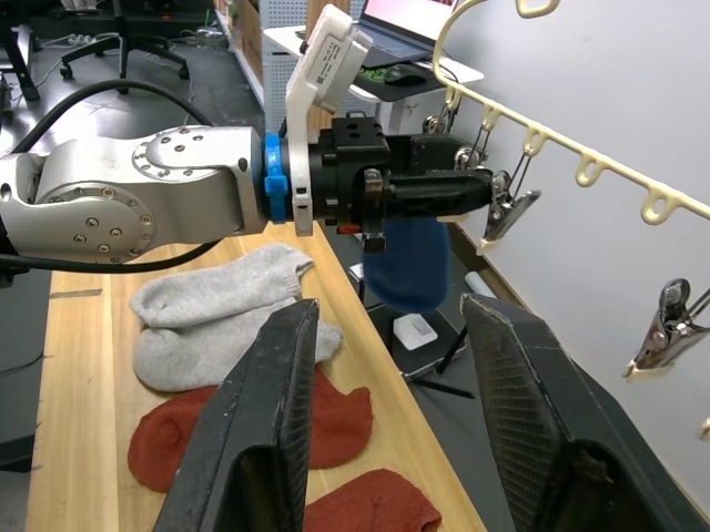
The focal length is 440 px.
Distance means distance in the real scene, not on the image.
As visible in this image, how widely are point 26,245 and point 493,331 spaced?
0.735 ft

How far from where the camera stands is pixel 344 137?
0.239 m

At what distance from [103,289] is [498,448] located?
47.4 centimetres

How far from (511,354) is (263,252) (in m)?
0.451

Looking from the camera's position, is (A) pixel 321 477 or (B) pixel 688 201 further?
(A) pixel 321 477

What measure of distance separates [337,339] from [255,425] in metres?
0.365

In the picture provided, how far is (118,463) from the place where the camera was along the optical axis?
32.6 cm

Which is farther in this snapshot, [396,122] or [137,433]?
[396,122]

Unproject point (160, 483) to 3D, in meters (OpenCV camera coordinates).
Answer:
(-0.145, 0.162, 0.314)

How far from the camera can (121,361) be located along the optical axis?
0.392 metres

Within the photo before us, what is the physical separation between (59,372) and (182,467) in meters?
0.404

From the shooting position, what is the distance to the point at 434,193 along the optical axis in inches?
9.89

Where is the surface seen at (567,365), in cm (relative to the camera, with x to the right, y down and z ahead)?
(3.4, 1.6, 6.9)

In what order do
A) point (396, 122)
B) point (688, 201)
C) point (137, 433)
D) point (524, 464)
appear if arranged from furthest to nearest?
point (396, 122) → point (137, 433) → point (688, 201) → point (524, 464)

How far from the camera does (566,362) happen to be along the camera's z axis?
0.069 meters

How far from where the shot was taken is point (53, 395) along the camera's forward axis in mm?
360

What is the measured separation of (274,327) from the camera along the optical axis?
83mm

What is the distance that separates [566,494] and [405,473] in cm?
31.7

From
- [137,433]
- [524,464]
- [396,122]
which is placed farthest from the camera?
[396,122]

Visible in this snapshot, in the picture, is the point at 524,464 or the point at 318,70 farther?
the point at 318,70

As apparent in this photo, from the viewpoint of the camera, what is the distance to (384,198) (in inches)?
9.54

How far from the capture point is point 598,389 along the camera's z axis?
0.219 feet

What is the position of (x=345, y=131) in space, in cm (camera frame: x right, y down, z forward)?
(-0.7, -7.5, 24.6)
